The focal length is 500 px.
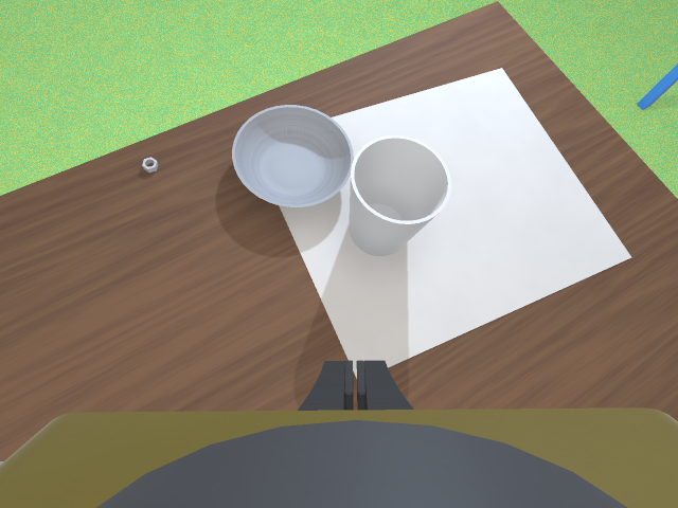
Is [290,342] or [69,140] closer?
[290,342]

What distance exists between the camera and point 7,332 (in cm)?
42.3

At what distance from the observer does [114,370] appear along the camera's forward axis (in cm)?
42.2

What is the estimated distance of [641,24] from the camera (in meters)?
2.059

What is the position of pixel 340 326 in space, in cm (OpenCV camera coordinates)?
(0.1, 6.7, 46.1)

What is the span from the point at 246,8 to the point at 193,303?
5.497ft

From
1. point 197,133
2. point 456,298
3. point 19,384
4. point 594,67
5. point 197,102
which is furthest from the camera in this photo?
point 594,67

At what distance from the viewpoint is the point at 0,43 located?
1.628m

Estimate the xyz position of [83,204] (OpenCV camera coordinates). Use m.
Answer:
(-0.246, -0.047, 0.476)

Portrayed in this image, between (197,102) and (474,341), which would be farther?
(197,102)

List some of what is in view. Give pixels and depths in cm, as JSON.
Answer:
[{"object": "bowl", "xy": [292, 156], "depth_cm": 52.1}, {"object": "nut", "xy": [152, 167], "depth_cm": 49.3}, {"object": "cup", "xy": [394, 193], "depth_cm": 49.3}]

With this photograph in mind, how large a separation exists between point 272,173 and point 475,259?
22.5 cm

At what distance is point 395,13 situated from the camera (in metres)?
1.908

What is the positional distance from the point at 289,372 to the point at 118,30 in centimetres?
170.2

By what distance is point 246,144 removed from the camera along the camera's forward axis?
50.3cm

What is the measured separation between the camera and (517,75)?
0.612 metres

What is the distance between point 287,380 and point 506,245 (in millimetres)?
263

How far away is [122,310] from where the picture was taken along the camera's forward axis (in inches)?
17.42
